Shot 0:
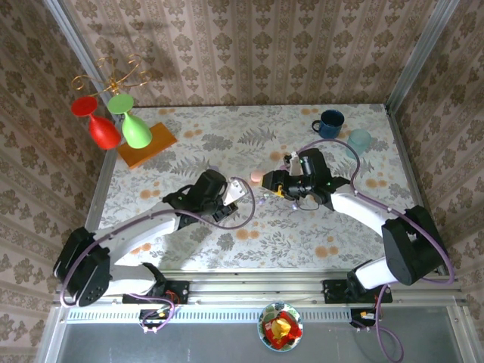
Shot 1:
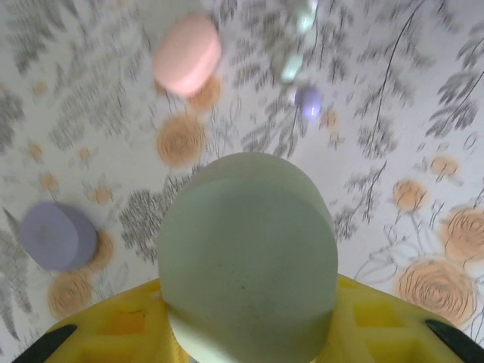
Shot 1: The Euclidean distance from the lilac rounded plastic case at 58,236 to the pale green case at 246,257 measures 0.199 m.
